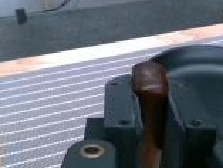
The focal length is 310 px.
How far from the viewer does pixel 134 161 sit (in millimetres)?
77

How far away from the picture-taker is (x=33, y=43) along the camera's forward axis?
1.500 meters

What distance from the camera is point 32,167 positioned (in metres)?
0.296

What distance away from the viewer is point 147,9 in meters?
1.731

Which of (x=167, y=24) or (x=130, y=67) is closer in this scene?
(x=130, y=67)

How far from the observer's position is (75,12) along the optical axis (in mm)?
1697

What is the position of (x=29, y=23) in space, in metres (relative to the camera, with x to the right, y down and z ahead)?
(-0.428, -0.314, 1.616)

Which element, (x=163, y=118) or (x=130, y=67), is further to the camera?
(x=130, y=67)

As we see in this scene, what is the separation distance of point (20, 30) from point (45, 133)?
1.341 metres

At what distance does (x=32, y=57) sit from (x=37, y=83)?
0.165ft

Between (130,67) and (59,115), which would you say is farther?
(130,67)

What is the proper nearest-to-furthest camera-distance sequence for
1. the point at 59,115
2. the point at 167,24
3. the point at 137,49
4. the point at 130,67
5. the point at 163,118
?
the point at 163,118, the point at 59,115, the point at 130,67, the point at 137,49, the point at 167,24

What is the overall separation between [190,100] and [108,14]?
5.394 ft

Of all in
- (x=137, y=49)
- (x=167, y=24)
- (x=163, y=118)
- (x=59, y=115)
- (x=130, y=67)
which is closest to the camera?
(x=163, y=118)

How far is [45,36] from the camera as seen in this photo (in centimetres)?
153.9

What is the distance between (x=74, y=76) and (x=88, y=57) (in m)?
0.040

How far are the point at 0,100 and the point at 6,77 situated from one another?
3.7cm

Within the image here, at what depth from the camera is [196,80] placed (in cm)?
36.9

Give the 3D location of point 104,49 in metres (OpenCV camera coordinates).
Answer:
(-0.010, -0.048, 0.425)

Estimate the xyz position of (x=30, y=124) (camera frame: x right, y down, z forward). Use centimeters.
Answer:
(-8.6, 4.3, 33.2)

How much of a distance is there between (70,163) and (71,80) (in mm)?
317

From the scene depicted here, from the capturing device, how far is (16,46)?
1479 mm

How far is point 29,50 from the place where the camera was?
145.9 centimetres
